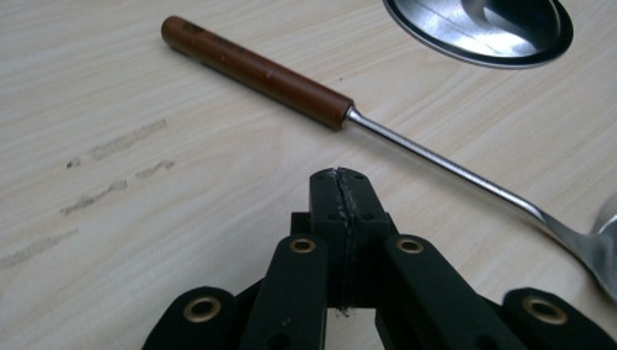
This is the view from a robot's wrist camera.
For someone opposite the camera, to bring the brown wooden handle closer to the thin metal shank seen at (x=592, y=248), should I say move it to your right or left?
left

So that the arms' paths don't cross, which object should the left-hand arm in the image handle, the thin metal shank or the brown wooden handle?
the brown wooden handle

